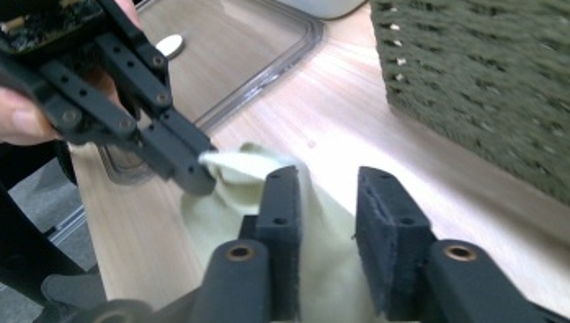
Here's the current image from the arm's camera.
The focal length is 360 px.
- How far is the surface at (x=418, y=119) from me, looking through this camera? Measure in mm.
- 196 millimeters, roughly.
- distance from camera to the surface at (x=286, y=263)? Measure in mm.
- Approximately 70 millimeters.
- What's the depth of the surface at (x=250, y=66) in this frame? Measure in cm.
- Approximately 29.6 centimeters.
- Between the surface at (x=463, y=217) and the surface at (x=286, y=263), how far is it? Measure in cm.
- Straight line: 11.9 centimeters.
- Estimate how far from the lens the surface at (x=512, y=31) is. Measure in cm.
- About 11.7 centimeters from the camera.
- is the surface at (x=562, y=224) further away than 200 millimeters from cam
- no
